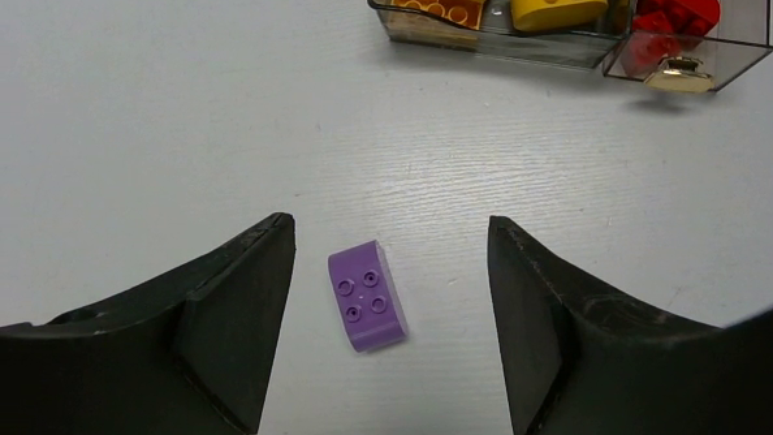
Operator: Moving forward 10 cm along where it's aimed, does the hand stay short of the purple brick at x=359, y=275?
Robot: no
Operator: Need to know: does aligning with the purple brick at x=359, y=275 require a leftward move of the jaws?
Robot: yes
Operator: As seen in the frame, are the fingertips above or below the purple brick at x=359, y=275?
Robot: above
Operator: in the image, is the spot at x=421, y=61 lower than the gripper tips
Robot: no
